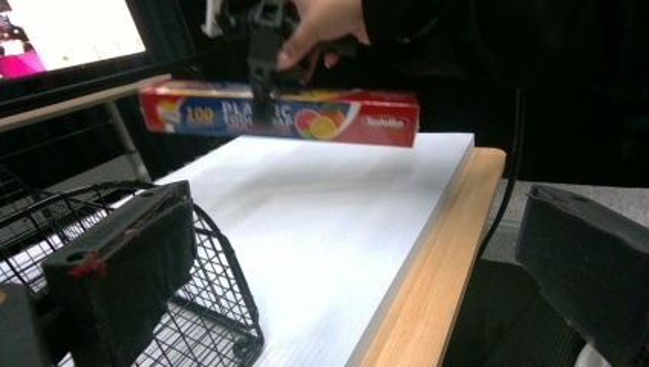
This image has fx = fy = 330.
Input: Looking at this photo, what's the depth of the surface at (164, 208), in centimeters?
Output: 7.9 cm
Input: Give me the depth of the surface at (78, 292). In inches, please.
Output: 2.2 in
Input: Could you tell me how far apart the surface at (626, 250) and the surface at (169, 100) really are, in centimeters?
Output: 44.4 cm
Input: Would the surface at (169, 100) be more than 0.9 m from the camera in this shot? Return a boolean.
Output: false
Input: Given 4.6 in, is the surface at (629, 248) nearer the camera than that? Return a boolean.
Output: true
